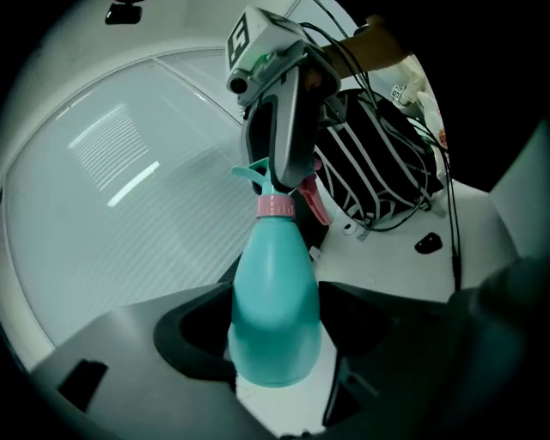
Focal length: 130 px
Input: Is the pink collar less than 4 cm away from where the picture was taken? Answer yes or no.
Output: no
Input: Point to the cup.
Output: I don't see any cup in this image.
Input: What's nearer the camera in this picture, the point at (297,328) or the point at (214,186)? Tell me briefly.
Output: The point at (297,328) sits closer.
